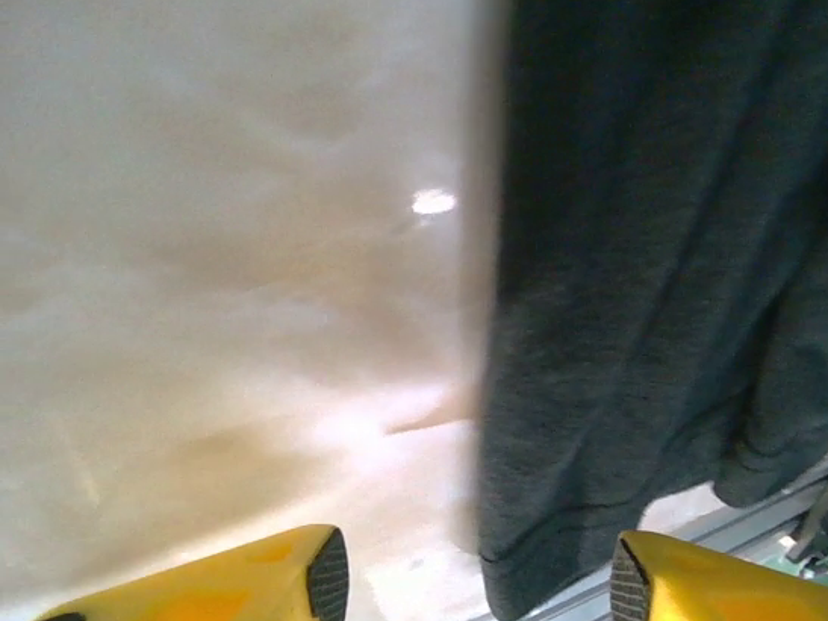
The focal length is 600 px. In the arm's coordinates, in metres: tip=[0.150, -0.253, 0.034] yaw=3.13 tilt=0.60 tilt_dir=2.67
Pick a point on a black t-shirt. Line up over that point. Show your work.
Black t-shirt: pixel (681, 274)
Spot straight below the gripper: (406, 446)
Offset right in the image ≈ 0.057 m
Offset up in the image ≈ 0.023 m
Image right, in the arm's axes = (cos(yaw), sin(yaw)) = (cos(3.13), sin(3.13)) = (-1.000, 0.012)
Image up, in the arm's axes = (-sin(yaw), cos(yaw)) = (-0.012, -1.000)
Move = offset right * image right + offset up * image up = 0.057 * (-1.000, 0.012) + 0.023 * (-0.012, -1.000) = (-0.057, -0.022) m
New position = tip + move = (0.150, -0.253) + (-0.057, -0.022) = (0.093, -0.275) m
Distance to move = sqrt((-0.057)^2 + (-0.022)^2) = 0.061 m
Lined up before the move (within 0.02 m)? 0.061 >= 0.02, so no
